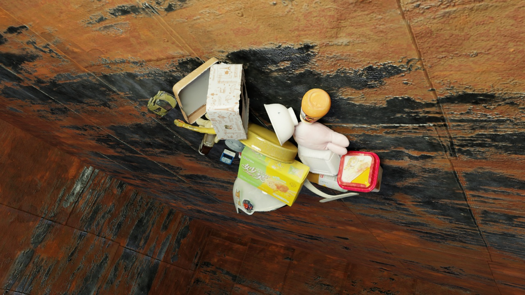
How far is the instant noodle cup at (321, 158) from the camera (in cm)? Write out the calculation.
Endpoints: (298, 155), (340, 162)
True size ≈ 13.1 cm
Size in the image = sqrt((340 - 298)^2 + (162 - 155)^2) = 43 px
Focal length ≈ 380 px
Depth = focal length * true size / size in the image = 380 * 13.1 / 43 = 115.8 cm
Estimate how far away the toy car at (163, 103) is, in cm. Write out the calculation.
Endpoints: (152, 111), (172, 94)
True size ≈ 8.4 cm
Size in the image = sqrt((172 - 152)^2 + (111 - 94)^2) = 26 px
Depth = focal length * true size / size in the image = 380 * 8.4 / 26 = 122.8 cm
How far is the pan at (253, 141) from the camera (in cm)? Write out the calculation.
Endpoints: (176, 119), (294, 160)
True size ≈ 35.3 cm
Size in the image = sqrt((294 - 176)^2 + (160 - 119)^2) = 125 px
Depth = focal length * true size / size in the image = 380 * 35.3 / 125 = 107.3 cm
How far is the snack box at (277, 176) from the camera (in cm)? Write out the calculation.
Endpoints: (241, 154), (303, 185)
True size ≈ 21.8 cm
Size in the image = sqrt((303 - 241)^2 + (185 - 154)^2) = 69 px
Depth = focal length * true size / size in the image = 380 * 21.8 / 69 = 120.1 cm
